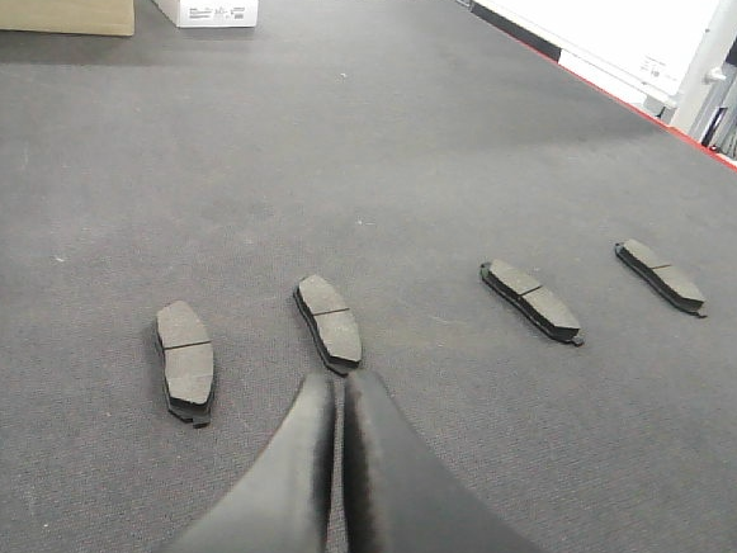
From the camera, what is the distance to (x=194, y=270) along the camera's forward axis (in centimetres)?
52.6

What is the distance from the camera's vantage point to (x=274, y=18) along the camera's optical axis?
1.141 m

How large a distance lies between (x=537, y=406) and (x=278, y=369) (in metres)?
0.194

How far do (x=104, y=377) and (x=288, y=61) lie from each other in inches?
27.03

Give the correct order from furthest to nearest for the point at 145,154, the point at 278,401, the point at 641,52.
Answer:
the point at 641,52 → the point at 145,154 → the point at 278,401

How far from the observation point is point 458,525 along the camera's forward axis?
0.245 ft

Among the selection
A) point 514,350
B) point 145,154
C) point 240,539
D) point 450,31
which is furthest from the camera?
point 450,31

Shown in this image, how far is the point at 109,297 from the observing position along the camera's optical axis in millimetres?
481

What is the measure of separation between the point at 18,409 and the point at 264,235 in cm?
26.1

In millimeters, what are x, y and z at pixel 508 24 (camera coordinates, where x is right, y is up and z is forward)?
(306, 555, 1385)

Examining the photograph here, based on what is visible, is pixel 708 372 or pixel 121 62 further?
pixel 121 62

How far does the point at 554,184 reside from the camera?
78.4 centimetres

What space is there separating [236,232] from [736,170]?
28.69 inches

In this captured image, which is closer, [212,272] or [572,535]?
[572,535]

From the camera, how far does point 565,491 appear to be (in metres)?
0.422

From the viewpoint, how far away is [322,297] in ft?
1.673

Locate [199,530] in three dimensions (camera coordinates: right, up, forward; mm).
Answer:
(-20, -30, 73)

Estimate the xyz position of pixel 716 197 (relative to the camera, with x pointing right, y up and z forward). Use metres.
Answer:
(0.448, 0.103, 0.833)

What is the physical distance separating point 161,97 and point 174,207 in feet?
0.863

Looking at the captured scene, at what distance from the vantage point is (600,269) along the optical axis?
2.115 ft

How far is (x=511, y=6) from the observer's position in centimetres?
136.1

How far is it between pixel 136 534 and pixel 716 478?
38.7cm
